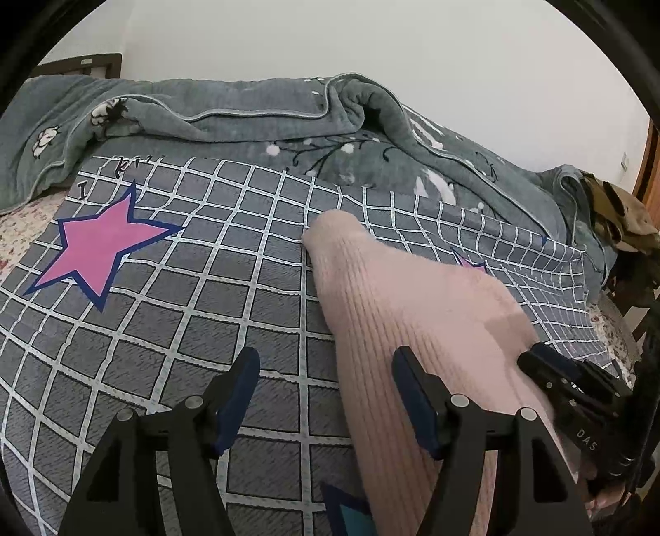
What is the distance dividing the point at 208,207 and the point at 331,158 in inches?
7.44

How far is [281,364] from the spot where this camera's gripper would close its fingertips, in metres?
0.038

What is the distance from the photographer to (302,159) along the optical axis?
33.7cm

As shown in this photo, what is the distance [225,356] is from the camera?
0.146 meters

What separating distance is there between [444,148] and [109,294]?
1.828 feet

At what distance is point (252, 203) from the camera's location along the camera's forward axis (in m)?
0.290

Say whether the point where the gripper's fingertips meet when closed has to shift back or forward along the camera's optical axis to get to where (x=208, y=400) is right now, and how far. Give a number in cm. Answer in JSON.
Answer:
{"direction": "back", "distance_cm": 5.7}

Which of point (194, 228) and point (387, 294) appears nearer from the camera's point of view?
point (387, 294)

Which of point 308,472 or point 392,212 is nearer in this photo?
point 308,472

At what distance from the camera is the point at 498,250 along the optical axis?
38.3 cm

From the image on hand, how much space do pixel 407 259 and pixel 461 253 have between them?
0.607 ft

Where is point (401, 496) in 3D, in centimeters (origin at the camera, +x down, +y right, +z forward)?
(8.9, 3.2, 7.7)

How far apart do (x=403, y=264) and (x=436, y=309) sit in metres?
0.056

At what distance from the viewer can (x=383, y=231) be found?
0.326 metres

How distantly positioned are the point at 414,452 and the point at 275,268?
181mm

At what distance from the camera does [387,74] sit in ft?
1.718

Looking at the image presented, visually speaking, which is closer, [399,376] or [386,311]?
[399,376]

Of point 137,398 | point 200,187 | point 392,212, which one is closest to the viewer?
point 137,398

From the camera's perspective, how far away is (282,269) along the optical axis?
225mm

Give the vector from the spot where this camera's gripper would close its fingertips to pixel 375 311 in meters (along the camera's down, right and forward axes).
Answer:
(-0.020, 0.030, 0.022)

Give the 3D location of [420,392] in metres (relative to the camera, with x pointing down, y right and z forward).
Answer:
(0.039, 0.035, 0.083)

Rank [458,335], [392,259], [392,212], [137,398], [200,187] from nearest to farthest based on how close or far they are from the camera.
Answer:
[137,398] < [458,335] < [392,259] < [200,187] < [392,212]

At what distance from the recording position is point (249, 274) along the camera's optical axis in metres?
0.207

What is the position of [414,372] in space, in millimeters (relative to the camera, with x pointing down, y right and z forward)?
(35, 36, 94)

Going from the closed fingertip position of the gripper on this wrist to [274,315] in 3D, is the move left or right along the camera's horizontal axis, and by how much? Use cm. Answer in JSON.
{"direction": "left", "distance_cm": 3.8}

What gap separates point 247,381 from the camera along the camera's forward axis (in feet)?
0.307

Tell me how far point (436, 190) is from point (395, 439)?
0.385 metres
